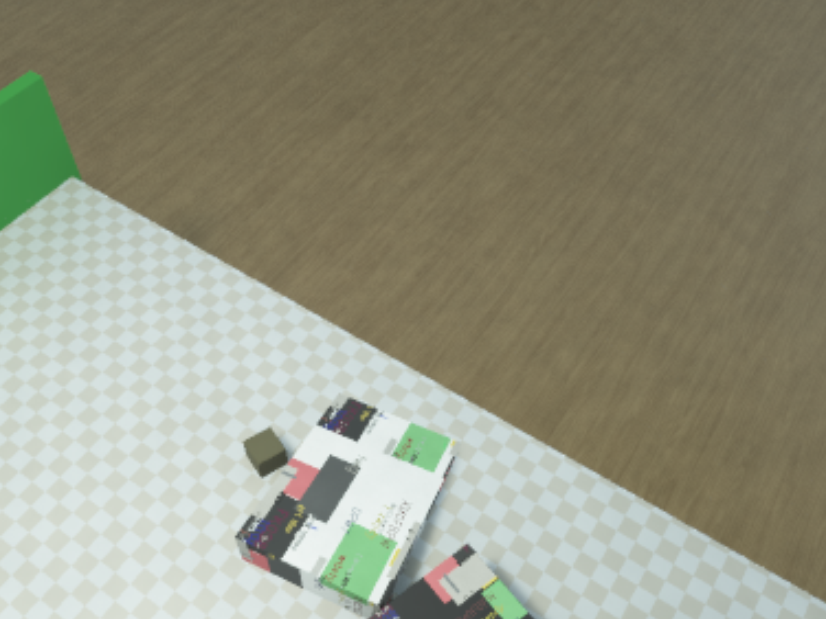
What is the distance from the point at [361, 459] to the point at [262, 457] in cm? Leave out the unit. 9.6
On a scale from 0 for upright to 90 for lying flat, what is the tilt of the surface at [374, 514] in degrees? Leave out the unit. 75
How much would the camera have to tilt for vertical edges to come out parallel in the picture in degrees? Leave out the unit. 51
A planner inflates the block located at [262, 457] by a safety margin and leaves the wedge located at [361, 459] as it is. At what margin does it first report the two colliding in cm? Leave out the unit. 0.9
